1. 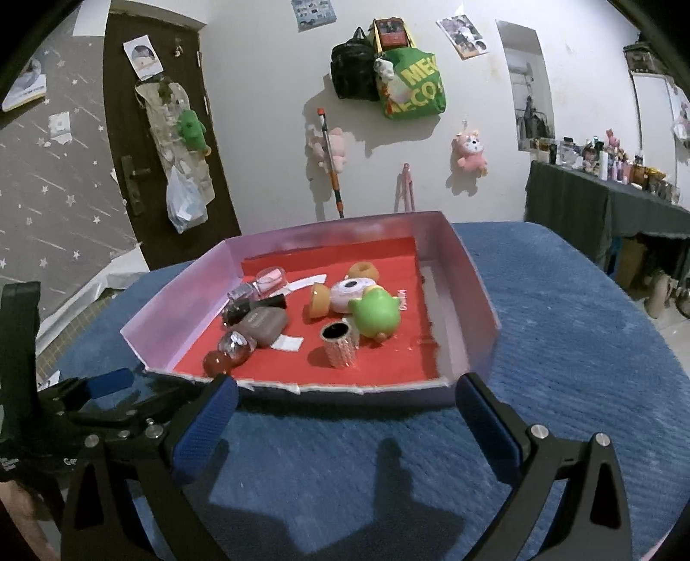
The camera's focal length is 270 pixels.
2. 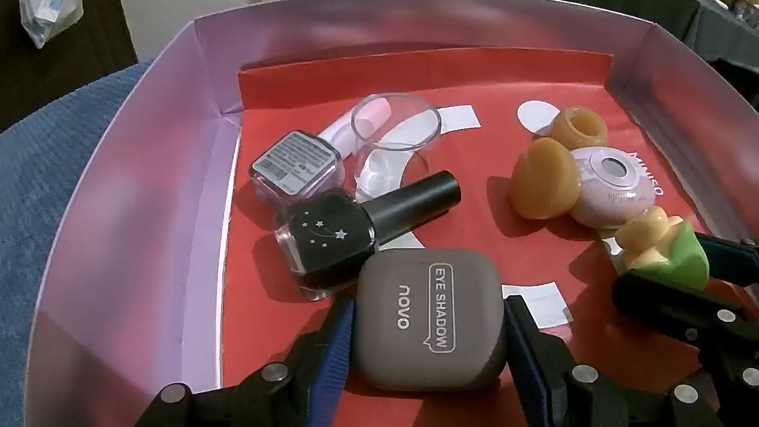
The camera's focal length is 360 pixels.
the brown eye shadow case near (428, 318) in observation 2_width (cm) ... 4.6
